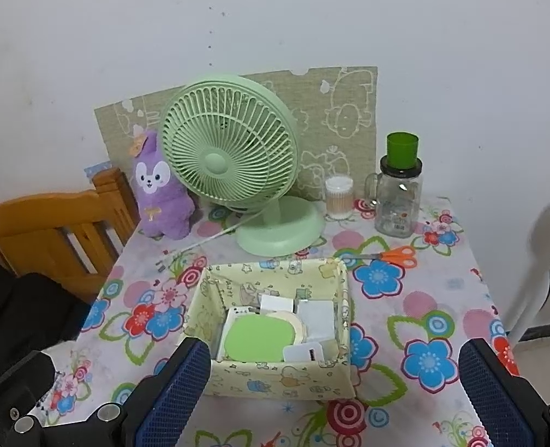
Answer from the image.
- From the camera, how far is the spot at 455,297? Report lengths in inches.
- Roughly 18.3 in
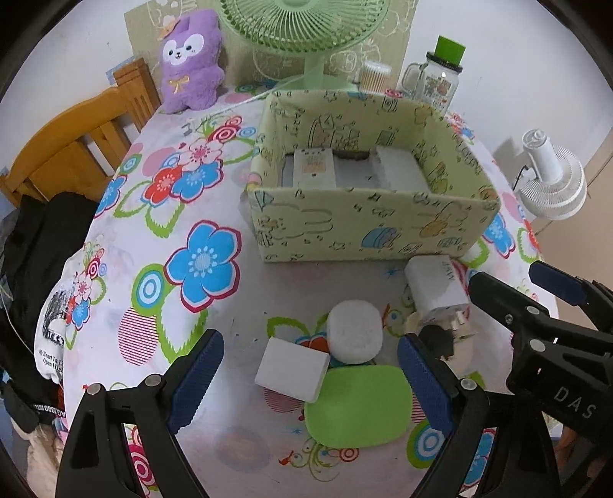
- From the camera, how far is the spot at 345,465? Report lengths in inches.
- Roughly 5.9 in
